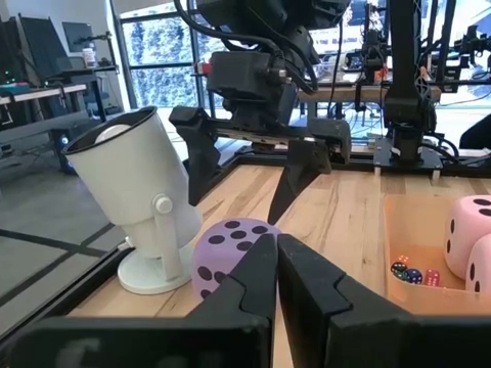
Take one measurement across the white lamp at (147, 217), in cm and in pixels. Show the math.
Real size ≈ 20.9 cm
Opposite edges: (107, 123), (178, 286)
Apparent size = √((178 − 107)² + (286 − 123)²) = 178 px
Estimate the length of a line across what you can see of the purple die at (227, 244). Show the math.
Real size ≈ 8.9 cm
Opposite edges: (192, 276), (256, 220)
Apparent size = √((256 − 192)² + (276 − 220)²) = 85 px
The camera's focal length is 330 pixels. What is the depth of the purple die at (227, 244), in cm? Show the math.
Depth = focal length × real size / apparent size = 330 × 8.9 / 85 = 34.6 cm
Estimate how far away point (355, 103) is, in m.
1.797
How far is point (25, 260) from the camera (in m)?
2.000
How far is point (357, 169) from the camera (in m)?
0.705
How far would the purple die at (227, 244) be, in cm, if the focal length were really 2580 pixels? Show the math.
Depth = focal length × real size / apparent size = 2580 × 8.9 / 85 = 270.1 cm
